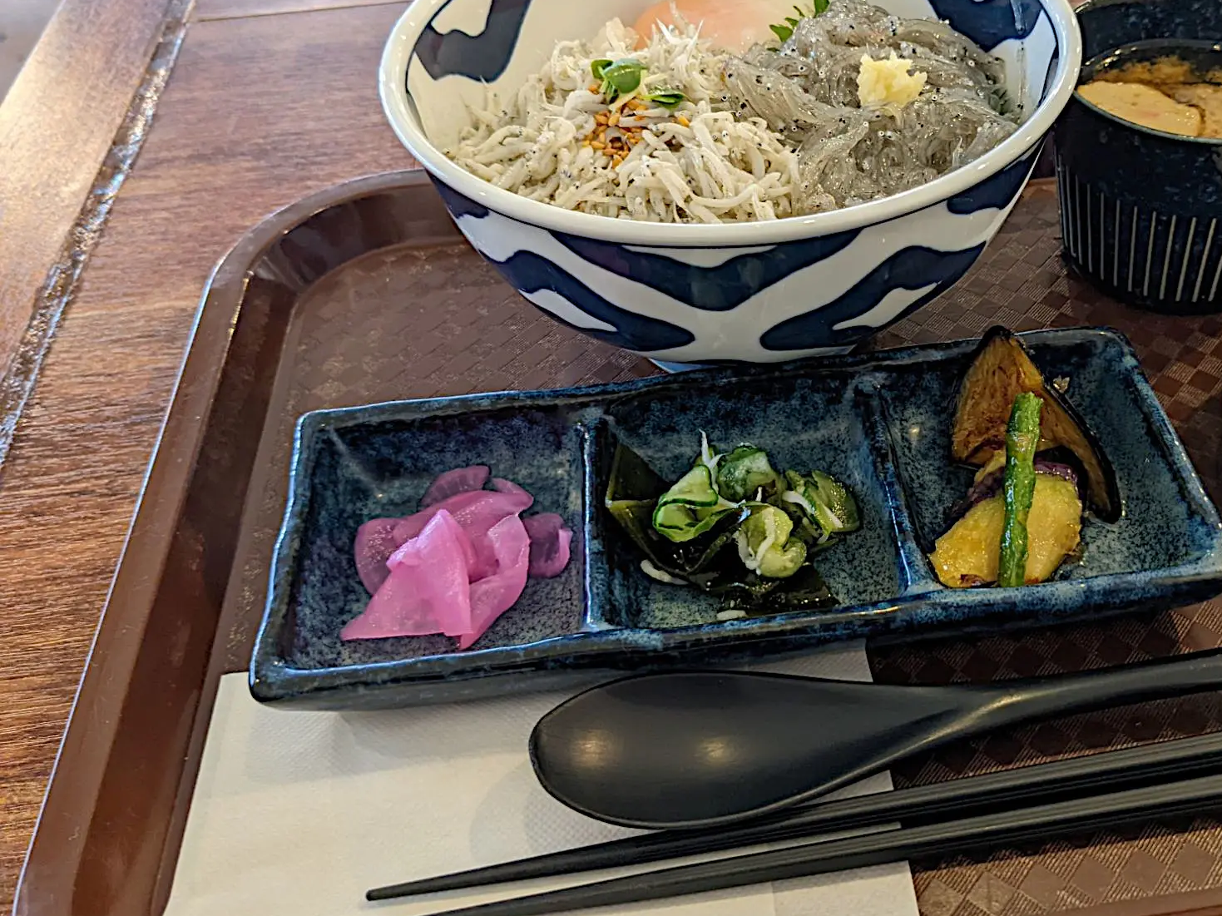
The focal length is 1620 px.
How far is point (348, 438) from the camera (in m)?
0.36
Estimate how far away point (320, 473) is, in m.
0.35
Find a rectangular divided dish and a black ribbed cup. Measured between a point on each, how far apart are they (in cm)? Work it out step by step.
Rectangular divided dish: at (662, 428), depth: about 36.8 cm
Black ribbed cup: at (1186, 181), depth: about 37.6 cm
Gap in the image plane: about 13.3 cm
Depth gap = 37.6 - 36.8 = 0.8 cm
Distance = sqrt(gap in the image plane^2 + depth gap^2) = sqrt(13.3^2 + 0.8^2) = 13.3 cm
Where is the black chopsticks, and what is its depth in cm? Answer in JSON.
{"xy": [1023, 782], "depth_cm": 30.0}
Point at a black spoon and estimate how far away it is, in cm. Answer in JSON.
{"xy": [883, 724], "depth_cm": 30.7}
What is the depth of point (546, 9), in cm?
41.7
